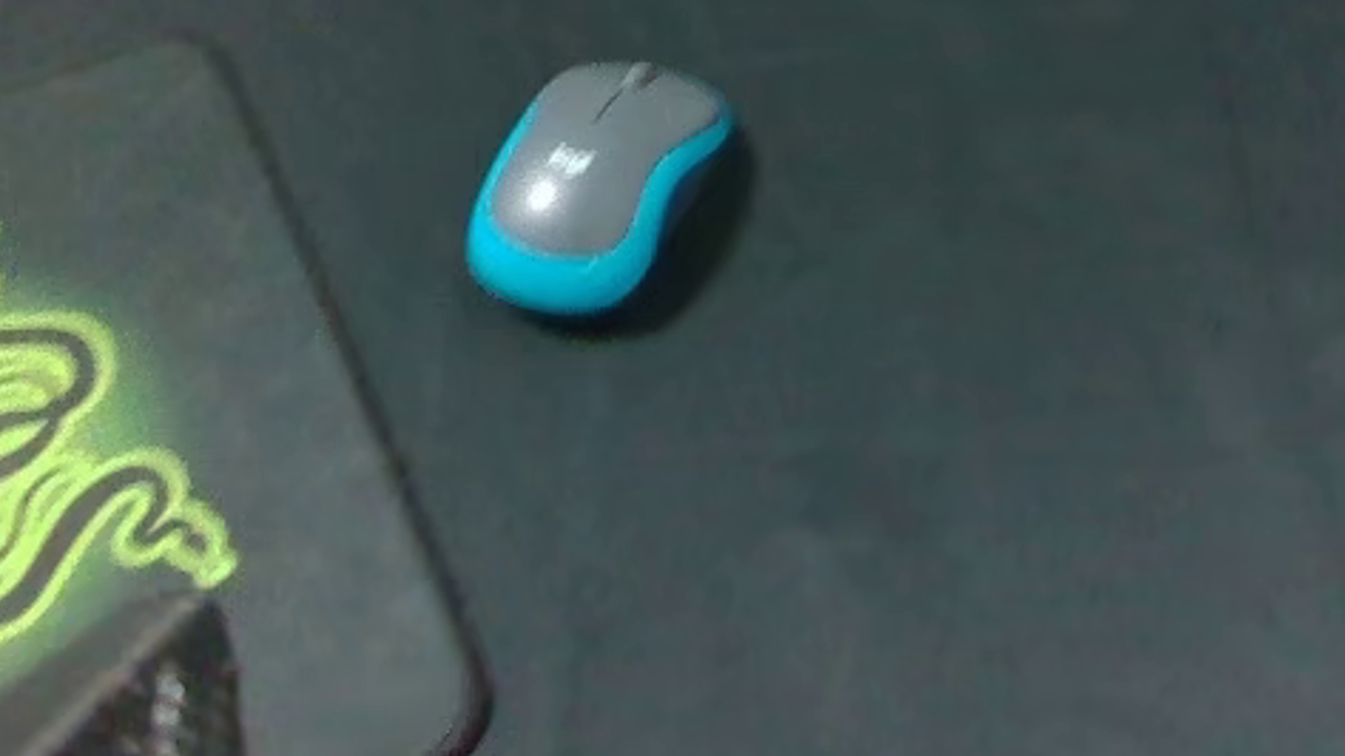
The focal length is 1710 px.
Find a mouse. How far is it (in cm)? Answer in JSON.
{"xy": [601, 163], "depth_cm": 49.1}
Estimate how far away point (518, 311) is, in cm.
50.9
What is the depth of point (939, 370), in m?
0.49
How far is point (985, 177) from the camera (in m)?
0.54
